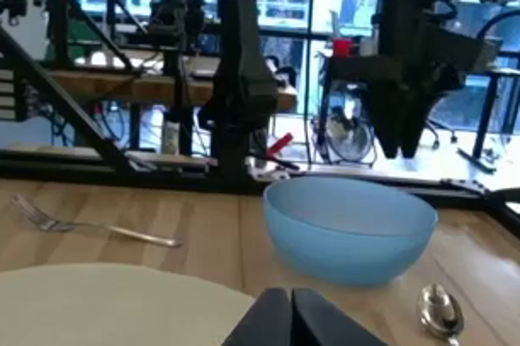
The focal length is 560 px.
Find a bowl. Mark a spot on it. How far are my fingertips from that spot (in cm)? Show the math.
Where the fingertips would meet: at (301, 319), depth ≈ 10.9 cm
Bowl: at (362, 238), depth ≈ 48.0 cm
Ahead = object depth − fingertip depth = 48.0 − 10.9 = 37.1 cm
Right of the fingertips ≈ 8.9 cm
Down from the fingertips ≈ -0.7 cm
Straight-line distance = √(ahead² + right² + down²) = √(37.1² + 8.9² + (-0.7)²) = 38.2 cm
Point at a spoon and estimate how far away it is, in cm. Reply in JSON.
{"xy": [439, 306], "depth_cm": 46.9}
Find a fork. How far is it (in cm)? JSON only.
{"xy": [45, 221], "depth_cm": 60.9}
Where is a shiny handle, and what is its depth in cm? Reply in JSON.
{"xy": [452, 343], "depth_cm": 44.4}
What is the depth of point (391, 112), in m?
0.549
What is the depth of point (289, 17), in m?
3.927
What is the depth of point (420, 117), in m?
0.568
